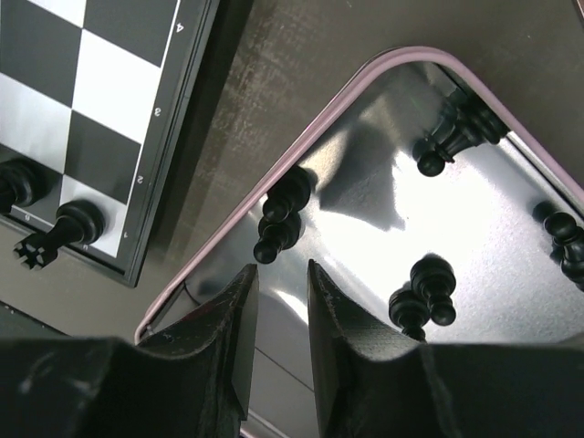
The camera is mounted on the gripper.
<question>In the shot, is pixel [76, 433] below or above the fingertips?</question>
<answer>In the shot, pixel [76, 433] is below the fingertips.</answer>
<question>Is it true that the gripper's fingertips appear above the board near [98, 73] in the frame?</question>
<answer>No.</answer>
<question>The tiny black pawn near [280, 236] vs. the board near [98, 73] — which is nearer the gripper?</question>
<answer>The tiny black pawn — that one's closer.</answer>
